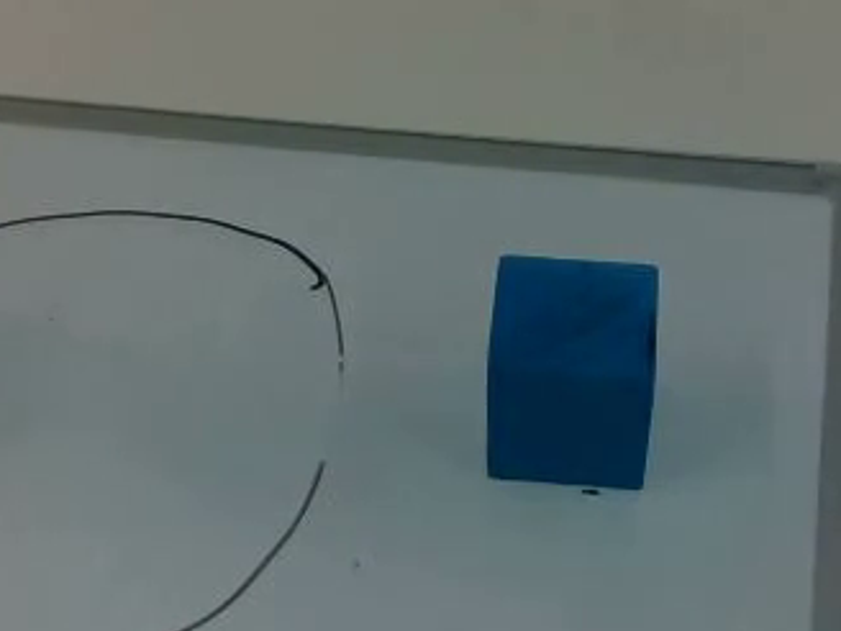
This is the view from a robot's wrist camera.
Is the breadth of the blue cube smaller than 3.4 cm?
No
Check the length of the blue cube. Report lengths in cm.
Approx. 6.7 cm
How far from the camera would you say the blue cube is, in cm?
Approx. 45.3 cm
